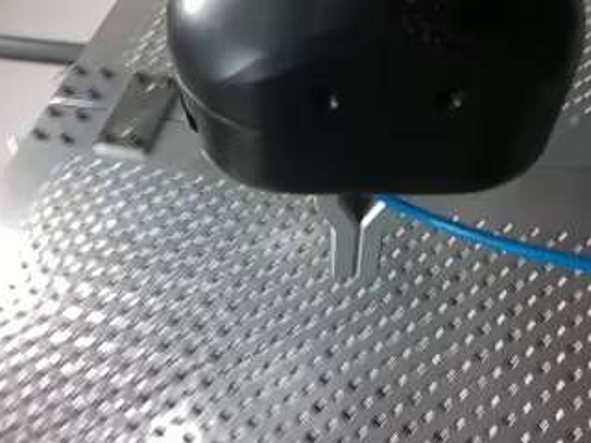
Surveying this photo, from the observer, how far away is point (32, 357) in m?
0.42

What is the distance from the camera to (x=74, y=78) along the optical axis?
0.58 metres

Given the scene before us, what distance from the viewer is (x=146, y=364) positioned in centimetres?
40.4

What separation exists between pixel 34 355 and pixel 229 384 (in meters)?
0.15

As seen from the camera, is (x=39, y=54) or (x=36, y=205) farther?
(x=39, y=54)

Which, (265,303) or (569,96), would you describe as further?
(569,96)

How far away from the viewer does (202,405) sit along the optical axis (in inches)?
15.08

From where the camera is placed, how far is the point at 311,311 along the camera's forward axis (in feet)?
1.35

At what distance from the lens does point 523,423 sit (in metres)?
0.35

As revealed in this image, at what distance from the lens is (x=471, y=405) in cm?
36.1

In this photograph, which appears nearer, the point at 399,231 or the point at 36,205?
the point at 399,231

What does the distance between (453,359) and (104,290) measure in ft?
0.88

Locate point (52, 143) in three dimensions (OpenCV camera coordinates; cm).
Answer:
(-22.8, -7.3, 53.9)

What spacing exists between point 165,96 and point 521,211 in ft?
1.13

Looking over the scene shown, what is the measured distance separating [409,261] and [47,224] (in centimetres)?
30.6

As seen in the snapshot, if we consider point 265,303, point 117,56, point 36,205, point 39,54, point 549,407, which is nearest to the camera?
point 549,407

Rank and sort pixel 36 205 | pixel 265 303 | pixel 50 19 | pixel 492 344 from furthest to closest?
pixel 50 19 → pixel 36 205 → pixel 265 303 → pixel 492 344

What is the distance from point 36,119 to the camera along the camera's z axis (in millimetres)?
601

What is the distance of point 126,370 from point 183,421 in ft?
0.20

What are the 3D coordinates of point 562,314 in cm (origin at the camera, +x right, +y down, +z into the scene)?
(18.7, 6.5, 38.8)

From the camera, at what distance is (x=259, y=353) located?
1.306ft

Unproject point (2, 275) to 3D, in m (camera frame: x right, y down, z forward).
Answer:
(-0.236, 0.044, 0.461)

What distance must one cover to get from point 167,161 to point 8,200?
142mm
